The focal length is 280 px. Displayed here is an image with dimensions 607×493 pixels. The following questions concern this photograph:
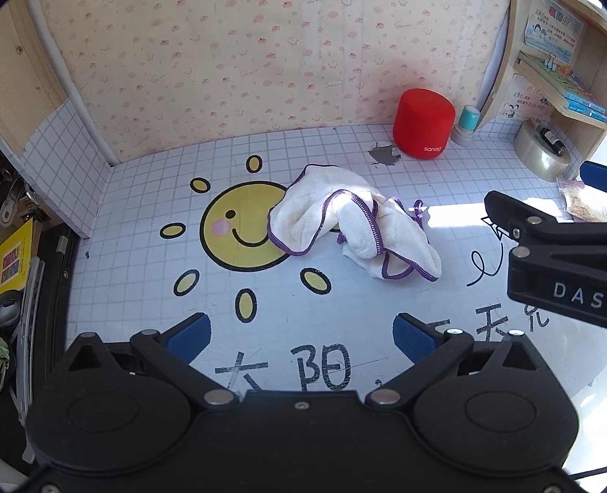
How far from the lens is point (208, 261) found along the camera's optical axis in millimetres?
282

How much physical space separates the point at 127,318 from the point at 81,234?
15.1 centimetres

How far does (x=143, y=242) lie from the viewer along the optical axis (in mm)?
296

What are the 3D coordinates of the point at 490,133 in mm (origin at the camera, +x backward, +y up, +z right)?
(-377, 199, 327)

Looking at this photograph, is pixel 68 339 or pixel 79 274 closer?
pixel 68 339

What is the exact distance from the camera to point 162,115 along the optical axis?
0.32 meters

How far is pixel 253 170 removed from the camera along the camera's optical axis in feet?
1.13

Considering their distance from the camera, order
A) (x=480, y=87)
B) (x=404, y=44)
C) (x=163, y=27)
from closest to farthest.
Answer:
1. (x=163, y=27)
2. (x=404, y=44)
3. (x=480, y=87)

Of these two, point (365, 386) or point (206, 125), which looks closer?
point (365, 386)

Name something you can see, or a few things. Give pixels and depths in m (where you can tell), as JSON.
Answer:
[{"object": "tape roll", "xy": [540, 153]}, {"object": "yellow sun drawing", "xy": [238, 227], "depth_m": 0.302}, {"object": "red cylindrical speaker", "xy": [423, 123], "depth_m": 0.299}, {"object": "teal-topped stamp", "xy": [466, 123], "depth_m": 0.336}]

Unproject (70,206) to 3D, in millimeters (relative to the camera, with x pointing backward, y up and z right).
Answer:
(-265, 54, -291)

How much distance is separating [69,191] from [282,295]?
29.9 cm

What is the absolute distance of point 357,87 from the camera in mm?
328

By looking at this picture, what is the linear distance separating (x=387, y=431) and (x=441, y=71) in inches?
16.42

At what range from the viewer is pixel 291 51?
0.27m

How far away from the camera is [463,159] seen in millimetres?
352

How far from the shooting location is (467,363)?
8.1 cm

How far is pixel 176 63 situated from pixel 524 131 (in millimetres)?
522
